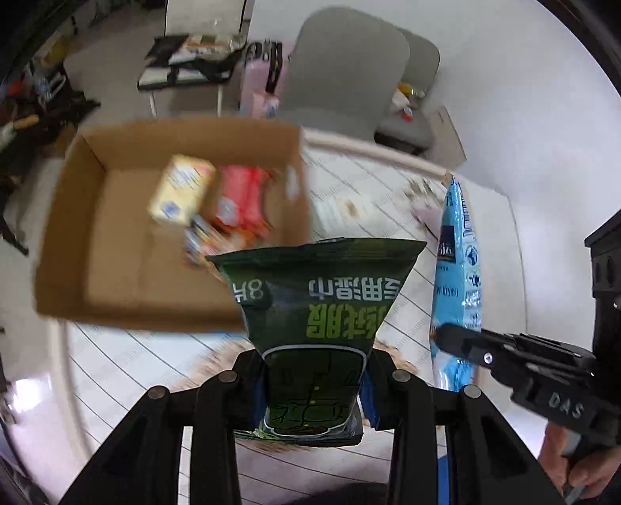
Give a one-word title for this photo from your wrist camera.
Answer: Snacks
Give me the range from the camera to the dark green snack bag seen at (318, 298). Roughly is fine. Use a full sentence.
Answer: The depth at the dark green snack bag seen at (318, 298) is 8 cm.
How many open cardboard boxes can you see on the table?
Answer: Just one
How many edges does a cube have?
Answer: Twelve edges
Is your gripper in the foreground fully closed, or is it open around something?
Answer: Open, around a bag
